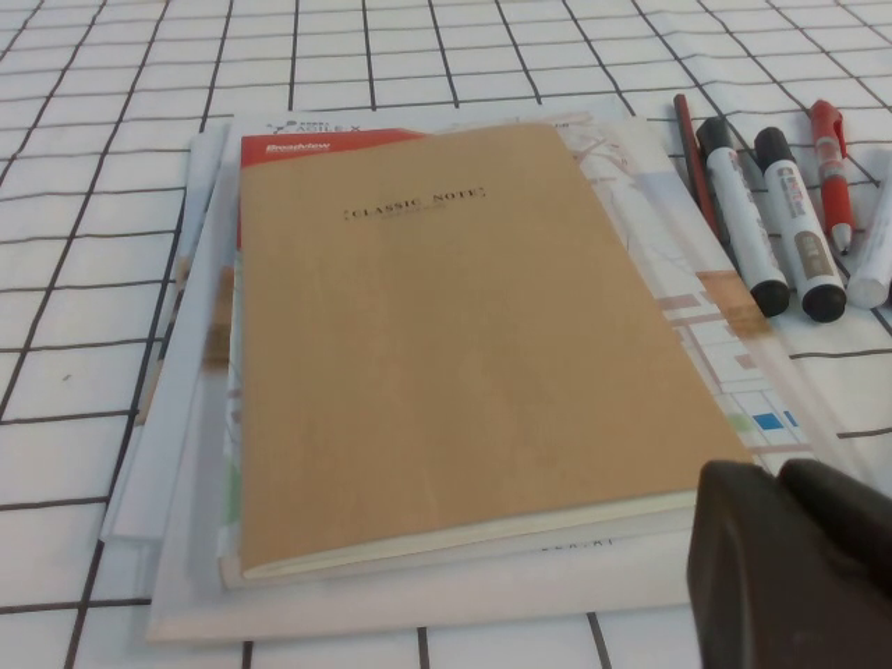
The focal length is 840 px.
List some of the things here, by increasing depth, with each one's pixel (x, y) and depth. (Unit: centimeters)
- brown notebook: [452, 344]; 27.7 cm
- whiteboard marker: [817, 282]; 33.5 cm
- whiteboard marker: [751, 247]; 35.4 cm
- red and white booklet: [255, 149]; 39.7 cm
- dark red pencil: [698, 183]; 40.5 cm
- red pen: [828, 140]; 42.7 cm

